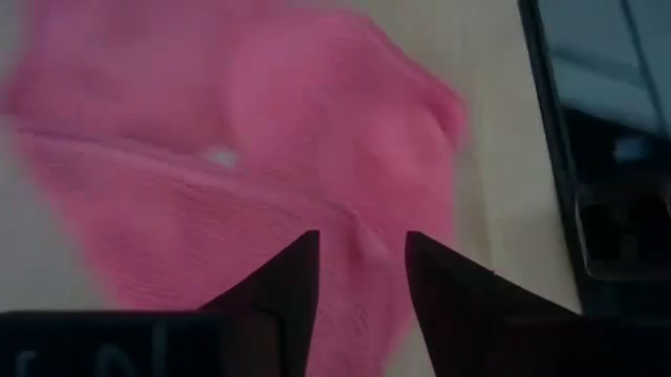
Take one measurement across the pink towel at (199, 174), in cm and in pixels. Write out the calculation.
Physical span ~ 19.7 cm
Endpoints: (18, 148), (450, 211)
Apparent span = sqrt((450 - 18)**2 + (211 - 148)**2) = 437 px
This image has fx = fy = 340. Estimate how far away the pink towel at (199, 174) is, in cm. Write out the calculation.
Distance = focal length * physical span / apparent span = 340 * 19.7 / 437 = 15.3 cm
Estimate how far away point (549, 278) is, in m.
0.195
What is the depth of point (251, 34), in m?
0.178
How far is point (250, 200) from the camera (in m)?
0.151
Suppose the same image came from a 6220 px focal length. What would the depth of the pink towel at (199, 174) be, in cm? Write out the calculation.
Distance = focal length * physical span / apparent span = 6220 * 19.7 / 437 = 280.4 cm
